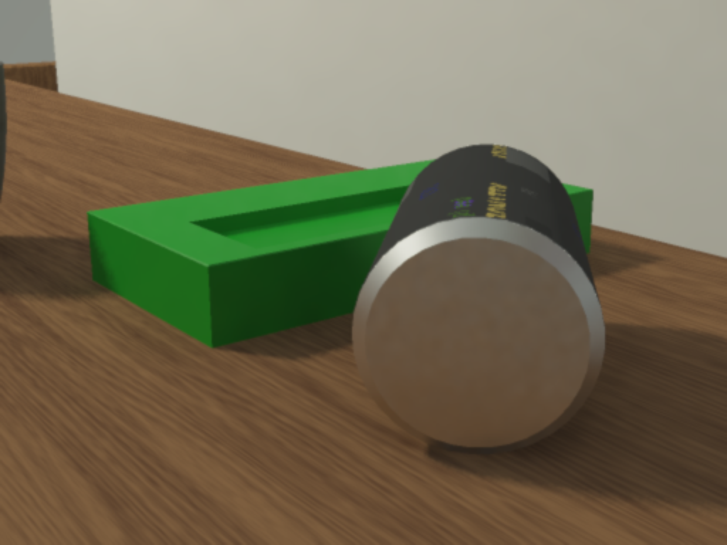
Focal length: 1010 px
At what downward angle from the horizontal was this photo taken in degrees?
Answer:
17
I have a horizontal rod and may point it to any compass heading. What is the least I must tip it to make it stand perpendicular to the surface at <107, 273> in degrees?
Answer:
0
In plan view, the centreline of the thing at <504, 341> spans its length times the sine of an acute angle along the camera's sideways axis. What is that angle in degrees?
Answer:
8
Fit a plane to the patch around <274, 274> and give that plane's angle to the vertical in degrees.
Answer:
0
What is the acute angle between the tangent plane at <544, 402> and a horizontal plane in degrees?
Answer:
90
